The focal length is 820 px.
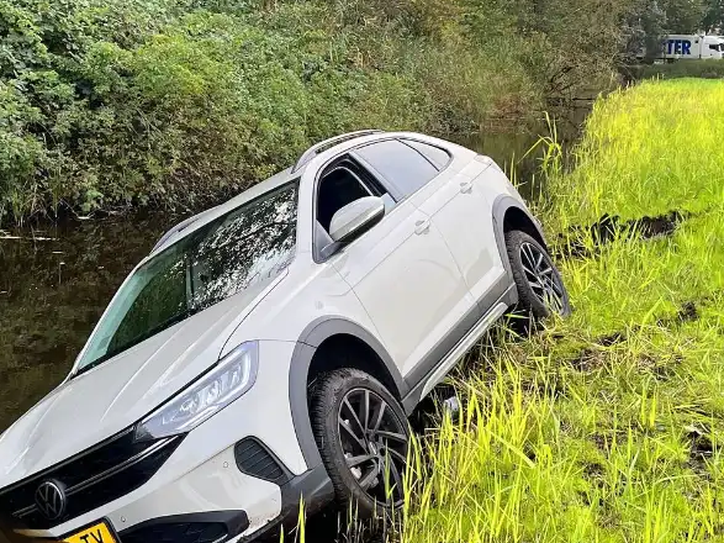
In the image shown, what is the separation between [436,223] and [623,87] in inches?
1259

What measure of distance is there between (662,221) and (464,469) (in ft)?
17.5

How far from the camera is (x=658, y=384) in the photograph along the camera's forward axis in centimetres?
423

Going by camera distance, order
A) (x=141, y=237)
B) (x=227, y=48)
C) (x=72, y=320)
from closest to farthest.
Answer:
(x=72, y=320) < (x=141, y=237) < (x=227, y=48)

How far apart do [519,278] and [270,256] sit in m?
1.85

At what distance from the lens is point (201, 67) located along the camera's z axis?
12.1m

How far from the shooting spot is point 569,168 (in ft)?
45.0

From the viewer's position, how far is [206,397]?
291cm

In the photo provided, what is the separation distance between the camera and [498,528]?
9.68ft

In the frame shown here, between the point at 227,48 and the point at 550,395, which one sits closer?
the point at 550,395

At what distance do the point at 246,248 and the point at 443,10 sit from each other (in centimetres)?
2295

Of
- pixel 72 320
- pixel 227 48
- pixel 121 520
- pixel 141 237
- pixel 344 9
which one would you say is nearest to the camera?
pixel 121 520

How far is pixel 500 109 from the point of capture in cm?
2489

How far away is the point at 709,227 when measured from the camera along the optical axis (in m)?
7.12

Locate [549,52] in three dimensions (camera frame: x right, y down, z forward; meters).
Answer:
(6.65, -7.85, 31.11)

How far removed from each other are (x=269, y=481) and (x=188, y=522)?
0.32 m

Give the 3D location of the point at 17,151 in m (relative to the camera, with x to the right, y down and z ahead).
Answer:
(-3.97, -1.39, 9.23)

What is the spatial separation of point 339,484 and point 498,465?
2.62ft

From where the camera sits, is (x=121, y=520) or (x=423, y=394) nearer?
(x=121, y=520)

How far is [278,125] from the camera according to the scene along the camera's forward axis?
13502 mm

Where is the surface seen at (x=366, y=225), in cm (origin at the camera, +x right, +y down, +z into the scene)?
(2, -22, 395)

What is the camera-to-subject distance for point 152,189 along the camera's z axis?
1128 centimetres
